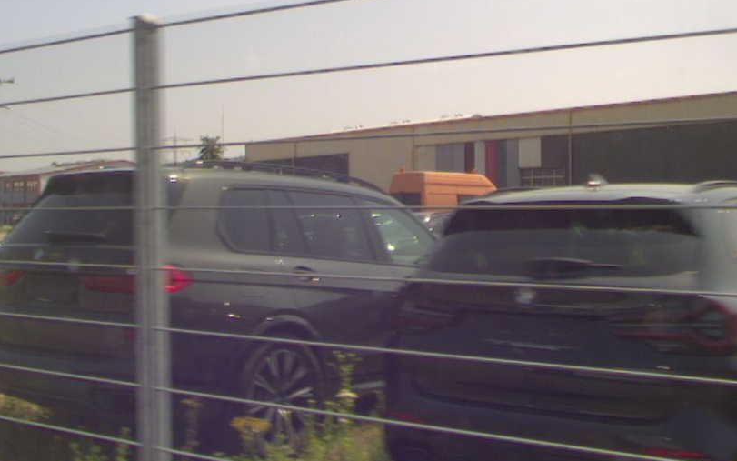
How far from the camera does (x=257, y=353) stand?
5.29 meters

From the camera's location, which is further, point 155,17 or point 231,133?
point 155,17

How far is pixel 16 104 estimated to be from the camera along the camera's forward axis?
338 cm

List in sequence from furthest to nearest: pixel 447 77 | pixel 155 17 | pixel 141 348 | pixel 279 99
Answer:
pixel 141 348 > pixel 155 17 > pixel 279 99 > pixel 447 77

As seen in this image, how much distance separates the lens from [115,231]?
3.08 metres

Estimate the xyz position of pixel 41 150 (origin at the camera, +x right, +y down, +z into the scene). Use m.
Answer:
(-1.25, -0.29, 3.36)

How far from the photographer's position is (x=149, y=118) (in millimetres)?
3024

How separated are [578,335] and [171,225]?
5.66 ft

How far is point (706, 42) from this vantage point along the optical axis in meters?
2.13

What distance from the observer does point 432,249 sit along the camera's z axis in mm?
2467

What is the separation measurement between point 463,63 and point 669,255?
0.73m

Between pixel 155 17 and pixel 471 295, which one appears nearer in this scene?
pixel 471 295

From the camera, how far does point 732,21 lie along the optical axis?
81.0 inches

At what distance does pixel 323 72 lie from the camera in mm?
2663

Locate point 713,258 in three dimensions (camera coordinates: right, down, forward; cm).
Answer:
(80, 6, 210)

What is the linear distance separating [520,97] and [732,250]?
630mm

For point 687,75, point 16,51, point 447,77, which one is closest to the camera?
point 687,75

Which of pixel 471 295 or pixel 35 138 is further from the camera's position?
pixel 35 138

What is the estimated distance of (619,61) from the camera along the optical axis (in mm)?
2230

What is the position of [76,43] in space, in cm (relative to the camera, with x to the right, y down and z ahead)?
(-106, -65, 320)

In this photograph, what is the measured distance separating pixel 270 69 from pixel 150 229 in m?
0.71

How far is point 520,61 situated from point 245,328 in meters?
3.36

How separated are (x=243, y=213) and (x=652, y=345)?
5.91 ft
